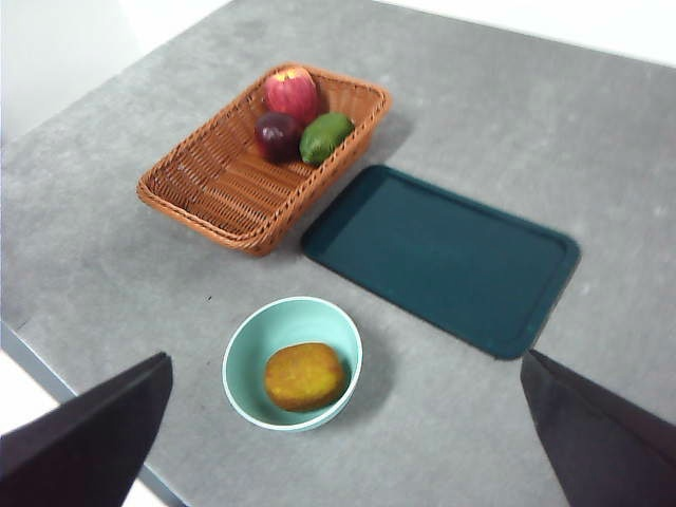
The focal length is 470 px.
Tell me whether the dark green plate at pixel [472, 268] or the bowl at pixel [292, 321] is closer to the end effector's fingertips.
Go with the bowl.
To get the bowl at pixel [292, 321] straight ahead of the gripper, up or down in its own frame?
To aim directly at the bowl at pixel [292, 321], the end effector must shift, in its own frame, down.
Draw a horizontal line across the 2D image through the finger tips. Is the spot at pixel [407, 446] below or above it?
The spot at pixel [407, 446] appears below the finger tips in the 2D image.
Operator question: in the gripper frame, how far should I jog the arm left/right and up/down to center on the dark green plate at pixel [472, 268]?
The gripper should go 131 mm right and 123 mm down.
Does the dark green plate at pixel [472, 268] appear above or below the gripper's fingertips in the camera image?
The dark green plate at pixel [472, 268] appears above the gripper's fingertips in the camera image.
